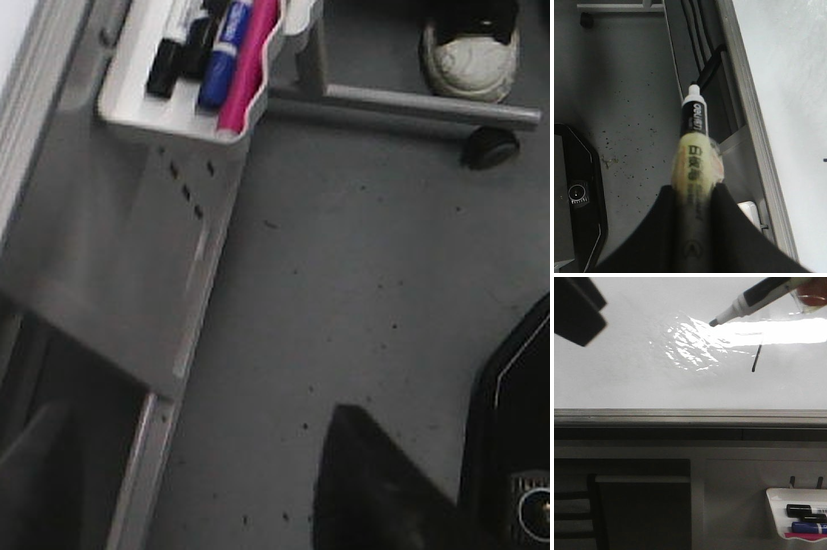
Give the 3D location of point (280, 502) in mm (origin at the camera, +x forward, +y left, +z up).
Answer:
(1031, -5, -272)

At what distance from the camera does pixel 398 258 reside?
1.11 meters

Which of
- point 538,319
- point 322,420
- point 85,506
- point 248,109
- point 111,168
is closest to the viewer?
point 248,109

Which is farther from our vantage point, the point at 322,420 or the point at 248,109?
the point at 322,420

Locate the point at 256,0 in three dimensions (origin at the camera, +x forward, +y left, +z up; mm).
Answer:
(465, 10, 155)

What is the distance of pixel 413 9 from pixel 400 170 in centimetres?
24.6

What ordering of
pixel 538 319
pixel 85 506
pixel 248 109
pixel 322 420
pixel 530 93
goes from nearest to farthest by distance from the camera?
pixel 248 109 → pixel 85 506 → pixel 538 319 → pixel 322 420 → pixel 530 93

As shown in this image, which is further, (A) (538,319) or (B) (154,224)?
(A) (538,319)

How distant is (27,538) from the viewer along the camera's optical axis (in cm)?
8.2

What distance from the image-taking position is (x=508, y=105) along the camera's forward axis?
3.483 ft

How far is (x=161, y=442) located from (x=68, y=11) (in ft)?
1.42

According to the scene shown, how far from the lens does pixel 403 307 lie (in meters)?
1.09

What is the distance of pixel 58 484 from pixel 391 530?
0.04m

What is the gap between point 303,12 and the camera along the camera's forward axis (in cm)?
52.7

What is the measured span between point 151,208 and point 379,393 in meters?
0.57

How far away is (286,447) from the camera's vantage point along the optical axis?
3.443ft

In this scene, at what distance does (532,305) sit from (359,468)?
1.02m

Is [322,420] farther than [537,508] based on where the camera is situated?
Yes

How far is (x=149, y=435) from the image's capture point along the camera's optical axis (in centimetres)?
65.3

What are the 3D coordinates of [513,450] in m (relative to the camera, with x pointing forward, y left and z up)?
(0.903, -0.244, -0.180)

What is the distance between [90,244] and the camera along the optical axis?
466 millimetres

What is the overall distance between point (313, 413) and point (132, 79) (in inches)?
26.72

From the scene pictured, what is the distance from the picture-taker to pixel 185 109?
458 mm
